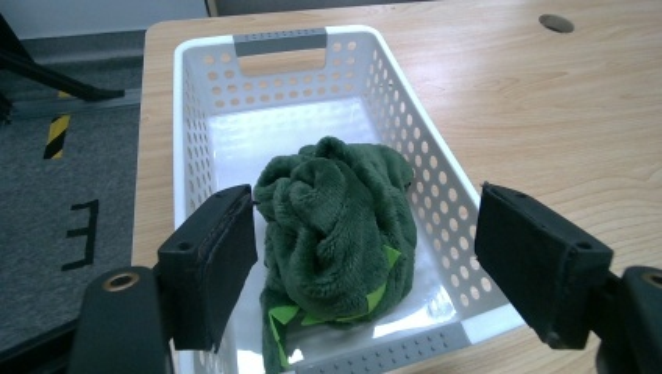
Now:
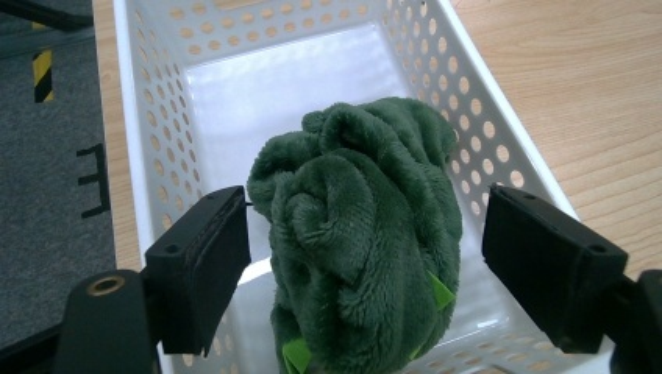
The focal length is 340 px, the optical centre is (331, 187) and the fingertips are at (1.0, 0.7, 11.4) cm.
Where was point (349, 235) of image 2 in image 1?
[327, 198]
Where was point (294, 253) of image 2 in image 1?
[288, 219]
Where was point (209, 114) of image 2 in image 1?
[225, 151]
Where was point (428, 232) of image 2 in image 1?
[385, 218]
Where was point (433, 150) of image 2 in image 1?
[394, 177]
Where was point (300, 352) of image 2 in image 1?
[285, 311]
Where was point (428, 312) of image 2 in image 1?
[381, 263]
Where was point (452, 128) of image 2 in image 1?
[410, 166]
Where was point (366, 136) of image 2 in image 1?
[344, 154]
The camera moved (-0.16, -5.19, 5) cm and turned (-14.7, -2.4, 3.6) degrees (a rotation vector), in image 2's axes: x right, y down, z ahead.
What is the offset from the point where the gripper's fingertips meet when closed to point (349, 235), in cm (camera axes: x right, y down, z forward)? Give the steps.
Match in image 1: (327, 198)
Lens distortion: small
Corrected for the turn = (327, 198) rotated by (14.7, 2.4, -3.6) degrees = (339, 109)
Disparity in y = 109 - 235 = -126 px
Pixels from centre = 109 - 187 = -78 px
Depth = (focal length * move down - pixels from centre * move ahead) / disparity = (340 * (-5.19) - (-78) * 5) / (-126) = (-1764.6 - (-390)) / (-126) = -1374.6 / (-126) = 10.9 cm
Right of the camera = (x - centre x) * depth / focal length = (349 - 331) * 10.9 / 340 = 0.6 cm
Down from the camera = (y - centre y) * depth / focal length = (235 - 187) * 10.9 / 340 = 1.5 cm
From the fingertips = (right, down, depth) - fingertips = (0.6, 1.5, 10.9) - (1.0, 0.7, 11.4) = (-0.4, 0.8, -0.5) cm
Between the fingers? yes
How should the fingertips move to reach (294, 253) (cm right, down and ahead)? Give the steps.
Match in image 1: (288, 219)
Lens distortion: small
Corrected for the turn = (288, 219) rotated by (14.7, 2.4, -3.6) degrees = (302, 133)
Disparity in y = 133 - 253 = -120 px
Pixels from centre = 133 - 187 = -54 px
Depth = (focal length * move down - pixels from centre * move ahead) / disparity = (340 * (-5.19) - (-54) * 5) / (-120) = (-1764.6 - (-270)) / (-120) = -1494.6 / (-120) = 12.5 cm
Right of the camera = (x - centre x) * depth / focal length = (294 - 331) * 12.5 / 340 = -1.4 cm
Down from the camera = (y - centre y) * depth / focal length = (253 - 187) * 12.5 / 340 = 2.4 cm
From the fingertips = (right, down, depth) - fingertips = (-1.4, 2.4, 12.5) - (1.0, 0.7, 11.4) = (-2.4, 1.7, 1.1) cm
Between the fingers? no
